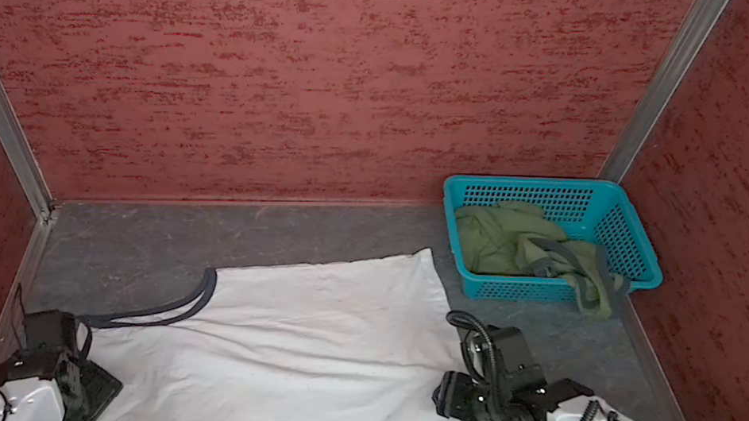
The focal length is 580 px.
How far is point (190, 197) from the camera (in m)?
1.272
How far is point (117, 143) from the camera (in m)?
1.152
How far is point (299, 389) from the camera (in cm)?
96.7
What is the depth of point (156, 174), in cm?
121.6
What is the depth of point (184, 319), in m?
1.039
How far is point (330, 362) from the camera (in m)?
1.000
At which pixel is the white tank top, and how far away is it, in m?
(304, 390), 0.962 m
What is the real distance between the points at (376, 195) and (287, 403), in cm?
52.9
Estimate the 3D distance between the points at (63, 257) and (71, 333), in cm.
47.2
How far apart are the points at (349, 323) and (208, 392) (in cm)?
28.2
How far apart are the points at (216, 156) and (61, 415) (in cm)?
69.0
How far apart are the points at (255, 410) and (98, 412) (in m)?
0.256
